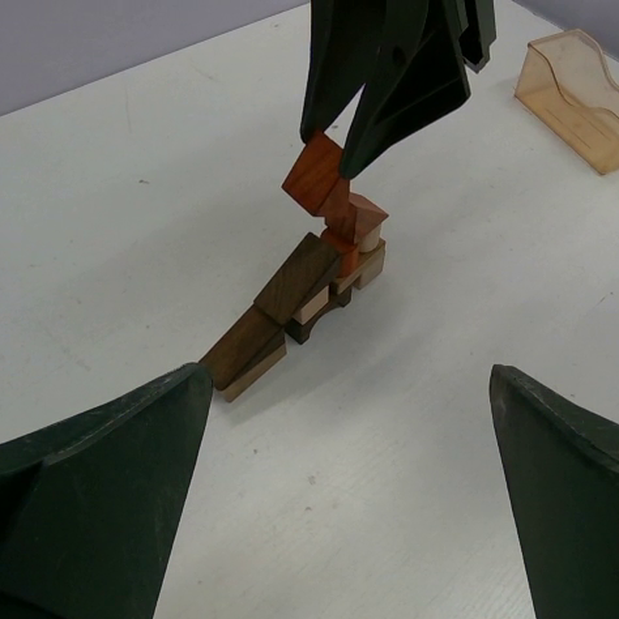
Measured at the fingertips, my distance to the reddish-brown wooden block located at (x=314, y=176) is 0.177 m.
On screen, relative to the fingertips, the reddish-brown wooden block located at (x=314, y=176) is higher.
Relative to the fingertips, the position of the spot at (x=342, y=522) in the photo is lower.
